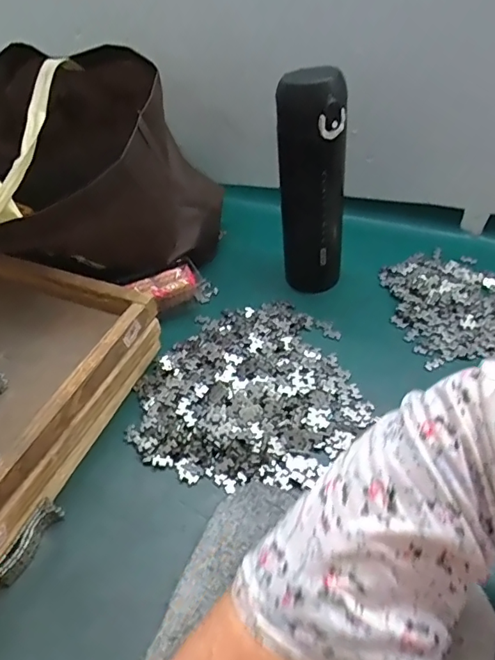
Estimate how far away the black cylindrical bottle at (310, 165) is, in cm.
50.6
